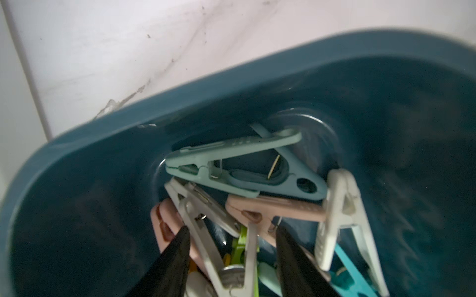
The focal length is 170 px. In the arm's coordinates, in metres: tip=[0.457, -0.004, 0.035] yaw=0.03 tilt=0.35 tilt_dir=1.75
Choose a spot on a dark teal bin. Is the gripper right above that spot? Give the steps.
Dark teal bin: pixel (91, 202)
Where the gripper would land: (234, 231)
Error right in the picture ~ -0.059 m
Error up in the picture ~ 0.028 m
Picture right, in the arm's axes = (cos(yaw), sin(yaw)) = (cos(0.03), sin(0.03)) = (1.000, 0.030)
Picture up, in the arm's axes = (-sin(yaw), cos(yaw)) = (-0.030, 1.000)
Move = error right * picture right + error up * picture up = -0.059 * (1.000, 0.030) + 0.028 * (-0.030, 1.000) = (-0.060, 0.026) m
Target = tip + move = (0.457, -0.004) + (-0.060, 0.026) = (0.397, 0.022) m
Length of the move = sqrt((-0.060)**2 + 0.026**2) = 0.065 m
Lined up (within 0.02 m)? 0.065 >= 0.02, so no
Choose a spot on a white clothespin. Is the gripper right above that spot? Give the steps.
White clothespin: pixel (342, 204)
Where the gripper would land: (234, 231)
Error right in the picture ~ 0.062 m
Error up in the picture ~ 0.018 m
Picture right, in the arm's axes = (cos(yaw), sin(yaw)) = (cos(0.03), sin(0.03)) = (1.000, 0.030)
Picture up, in the arm's axes = (-sin(yaw), cos(yaw)) = (-0.030, 1.000)
Move = error right * picture right + error up * picture up = 0.062 * (1.000, 0.030) + 0.018 * (-0.030, 1.000) = (0.061, 0.020) m
Target = tip + move = (0.457, -0.004) + (0.061, 0.020) = (0.518, 0.016) m
Length of the move = sqrt(0.061**2 + 0.020**2) = 0.064 m
Lined up (within 0.02 m)? 0.064 >= 0.02, so no
